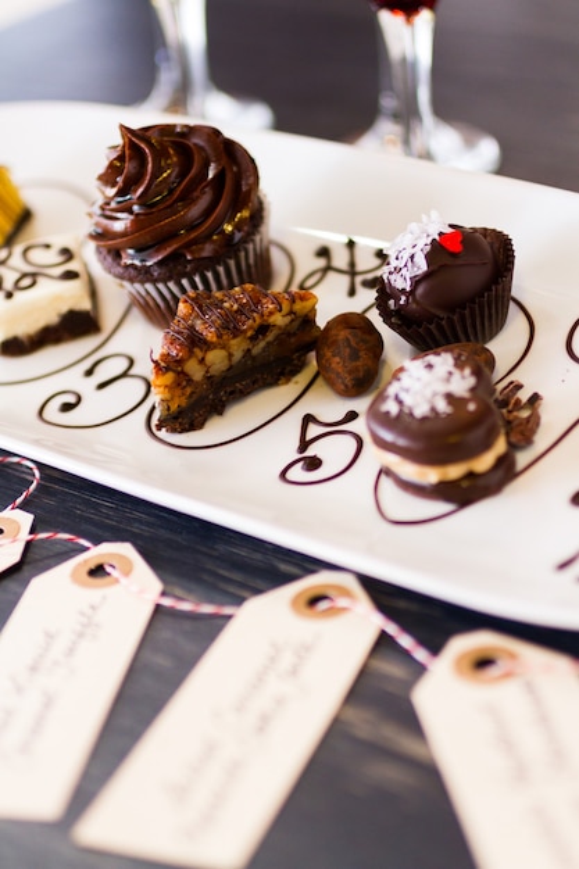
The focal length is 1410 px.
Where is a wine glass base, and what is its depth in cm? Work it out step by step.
Pixel: (440, 145)
Edge pixels: (364, 133), (500, 153)
Span in pixels = sqrt((500 - 364)^2 + (153 - 133)^2) = 137 px
Real span ≈ 5.5 cm
Distance from the camera = focal length * real span / span in pixels = 1410 * 5.5 / 137 = 56.6 cm
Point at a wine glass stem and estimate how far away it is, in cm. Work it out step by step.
Pixel: (411, 75)
Edge pixels: (404, 15), (420, 156)
Span in pixels = sqrt((420 - 404)^2 + (156 - 15)^2) = 142 px
Real span ≈ 5.3 cm
Distance from the camera = focal length * real span / span in pixels = 1410 * 5.3 / 142 = 52.6 cm
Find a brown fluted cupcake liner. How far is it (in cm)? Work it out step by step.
Pixel: (195, 274)
Edge pixels: (127, 292), (270, 253)
Span in pixels = sqrt((270 - 127)^2 + (292 - 253)^2) = 148 px
Real span ≈ 5.1 cm
Distance from the camera = focal length * real span / span in pixels = 1410 * 5.1 / 148 = 48.6 cm
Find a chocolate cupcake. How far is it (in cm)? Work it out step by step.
Pixel: (179, 215)
Edge pixels: (167, 124), (170, 321)
Span in pixels = sqrt((170 - 167)^2 + (321 - 124)^2) = 197 px
Real span ≈ 6.6 cm
Distance from the camera = focal length * real span / span in pixels = 1410 * 6.6 / 197 = 47.2 cm
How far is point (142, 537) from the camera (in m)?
0.416
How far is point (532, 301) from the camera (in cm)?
45.5
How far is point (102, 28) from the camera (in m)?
0.745
